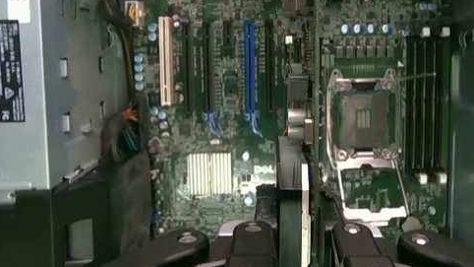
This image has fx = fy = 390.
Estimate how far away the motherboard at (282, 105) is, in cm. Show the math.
True size ≈ 31.1 cm
Edges: (140, 120), (447, 89)
Size in pixels = √((447 − 140)² + (120 − 89)²) = 309 px
Depth = focal length × true size ÷ size in pixels = 390 × 31.1 ÷ 309 = 39.3 cm
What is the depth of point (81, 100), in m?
0.291
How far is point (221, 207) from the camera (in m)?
0.397
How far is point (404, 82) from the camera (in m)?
0.396
